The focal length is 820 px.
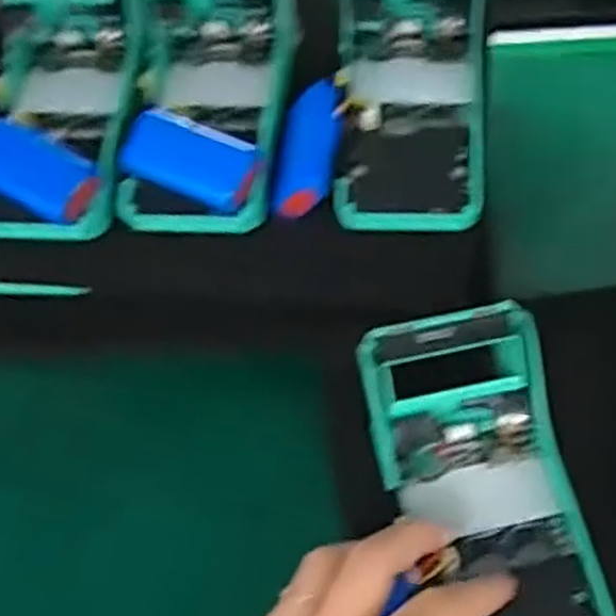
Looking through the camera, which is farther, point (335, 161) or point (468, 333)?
point (335, 161)

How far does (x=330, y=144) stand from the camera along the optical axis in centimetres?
42.8

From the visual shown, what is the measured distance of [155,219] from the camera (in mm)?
447

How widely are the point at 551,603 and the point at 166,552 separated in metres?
0.267

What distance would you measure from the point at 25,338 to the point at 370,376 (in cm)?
25.2

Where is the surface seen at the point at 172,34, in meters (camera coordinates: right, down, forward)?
(-0.077, -0.157, 0.491)

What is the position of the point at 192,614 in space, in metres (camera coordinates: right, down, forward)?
(-0.072, 0.193, 0.518)

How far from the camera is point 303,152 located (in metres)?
0.433

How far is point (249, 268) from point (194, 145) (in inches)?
4.59

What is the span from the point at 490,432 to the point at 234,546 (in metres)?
0.239

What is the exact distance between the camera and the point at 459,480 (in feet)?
1.187

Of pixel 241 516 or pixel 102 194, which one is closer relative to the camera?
pixel 102 194

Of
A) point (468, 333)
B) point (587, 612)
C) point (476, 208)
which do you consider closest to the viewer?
point (587, 612)

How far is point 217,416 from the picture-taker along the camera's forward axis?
537 mm

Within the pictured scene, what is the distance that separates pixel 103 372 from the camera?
20.28 inches

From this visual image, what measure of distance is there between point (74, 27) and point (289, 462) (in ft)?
0.982

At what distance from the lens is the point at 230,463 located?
1.772 ft

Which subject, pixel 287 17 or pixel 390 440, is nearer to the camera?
pixel 390 440

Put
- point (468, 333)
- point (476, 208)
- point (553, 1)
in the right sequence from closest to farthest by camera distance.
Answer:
1. point (468, 333)
2. point (476, 208)
3. point (553, 1)

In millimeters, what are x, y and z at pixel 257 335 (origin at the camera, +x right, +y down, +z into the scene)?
(-32, 18, 548)

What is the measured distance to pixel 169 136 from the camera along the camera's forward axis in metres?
0.442

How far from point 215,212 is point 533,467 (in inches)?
8.02

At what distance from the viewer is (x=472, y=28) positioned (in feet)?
1.484
